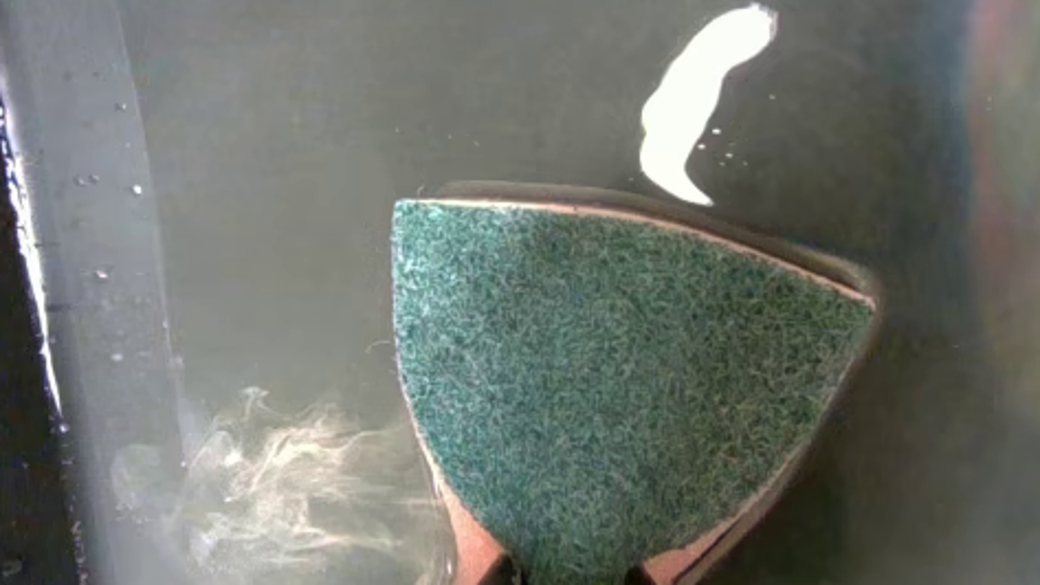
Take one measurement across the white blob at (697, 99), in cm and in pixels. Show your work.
Actual span ≈ 2.5 cm
Endpoints: (664, 188), (732, 9)
Apparent span = √((732 - 664)² + (188 - 9)²) = 191 px
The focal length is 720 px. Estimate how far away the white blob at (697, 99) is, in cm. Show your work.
Distance = focal length × actual span / apparent span = 720 × 2.5 / 191 = 9.4 cm
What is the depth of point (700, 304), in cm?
8.2
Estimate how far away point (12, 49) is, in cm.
10.9
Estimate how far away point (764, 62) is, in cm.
9.6
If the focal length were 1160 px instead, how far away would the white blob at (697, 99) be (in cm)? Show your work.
Distance = focal length × actual span / apparent span = 1160 × 2.5 / 191 = 15.2 cm
